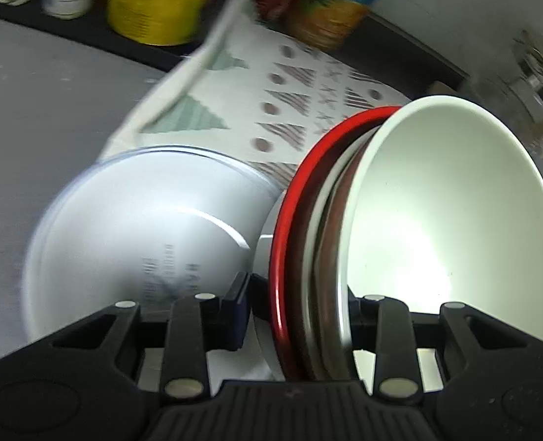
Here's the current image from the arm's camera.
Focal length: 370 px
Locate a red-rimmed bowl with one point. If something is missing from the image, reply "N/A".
(x=291, y=210)
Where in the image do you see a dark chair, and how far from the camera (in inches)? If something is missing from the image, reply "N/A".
N/A
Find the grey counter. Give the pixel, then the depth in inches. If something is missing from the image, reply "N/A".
(x=1, y=121), 9.1 in
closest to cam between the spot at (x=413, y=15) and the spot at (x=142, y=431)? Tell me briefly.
Looks like the spot at (x=142, y=431).
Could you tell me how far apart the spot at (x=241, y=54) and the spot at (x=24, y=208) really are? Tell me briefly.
Straight line: 10.1 in.
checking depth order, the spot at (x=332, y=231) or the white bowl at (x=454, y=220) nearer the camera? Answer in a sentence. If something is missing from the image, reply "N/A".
The nearer one is the spot at (x=332, y=231).
